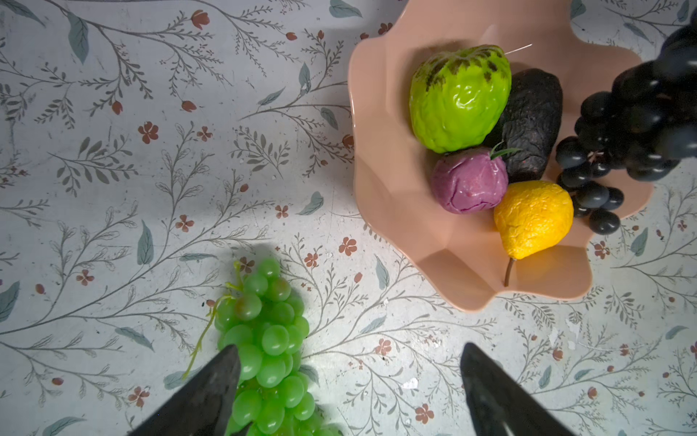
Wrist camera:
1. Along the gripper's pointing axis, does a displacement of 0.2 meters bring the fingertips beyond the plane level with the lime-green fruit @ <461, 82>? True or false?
True.
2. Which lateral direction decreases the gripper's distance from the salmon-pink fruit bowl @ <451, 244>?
right
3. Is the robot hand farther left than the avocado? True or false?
True.
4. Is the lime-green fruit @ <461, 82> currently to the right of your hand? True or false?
True.
